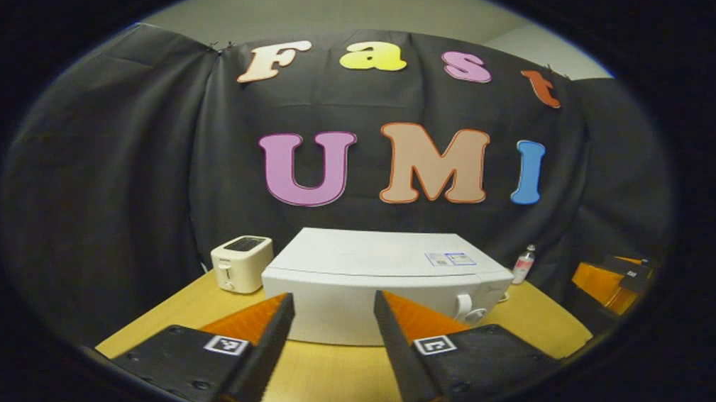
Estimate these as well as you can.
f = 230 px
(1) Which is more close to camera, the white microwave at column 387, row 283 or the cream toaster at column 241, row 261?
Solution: The white microwave.
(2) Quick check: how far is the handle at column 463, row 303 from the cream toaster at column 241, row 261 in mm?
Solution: 500 mm.
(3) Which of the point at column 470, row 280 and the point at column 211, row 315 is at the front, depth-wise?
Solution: The point at column 470, row 280.
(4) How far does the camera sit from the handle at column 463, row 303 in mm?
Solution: 277 mm.
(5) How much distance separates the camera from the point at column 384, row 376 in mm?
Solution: 276 mm.
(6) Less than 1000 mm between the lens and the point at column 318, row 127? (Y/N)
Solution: Y.
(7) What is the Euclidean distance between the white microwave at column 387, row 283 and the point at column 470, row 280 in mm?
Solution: 130 mm.
